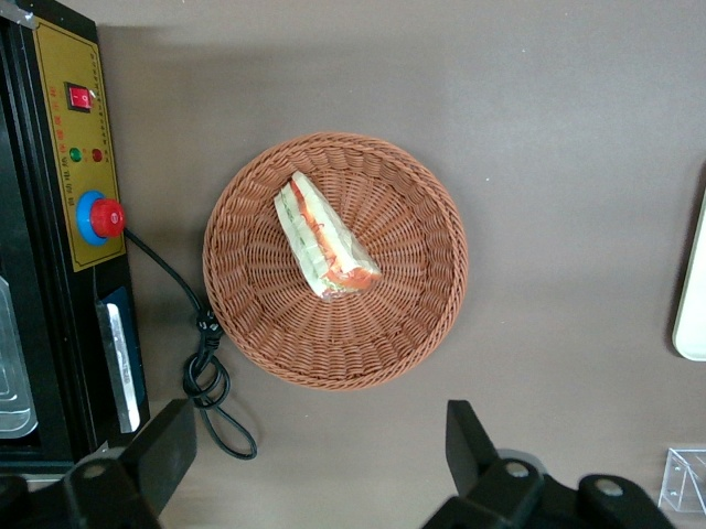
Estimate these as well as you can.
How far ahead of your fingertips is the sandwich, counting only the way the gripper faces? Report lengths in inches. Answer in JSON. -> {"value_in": 10.3}
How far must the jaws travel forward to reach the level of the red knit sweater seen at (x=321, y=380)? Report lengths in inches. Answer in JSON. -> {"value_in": null}
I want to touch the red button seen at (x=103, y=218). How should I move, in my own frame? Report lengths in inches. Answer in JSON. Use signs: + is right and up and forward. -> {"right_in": -9.6, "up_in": 2.3, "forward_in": 11.3}
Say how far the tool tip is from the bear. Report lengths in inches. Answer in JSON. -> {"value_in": null}
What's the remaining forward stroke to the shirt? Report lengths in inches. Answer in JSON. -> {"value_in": null}
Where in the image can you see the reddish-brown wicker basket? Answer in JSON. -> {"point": [408, 320]}
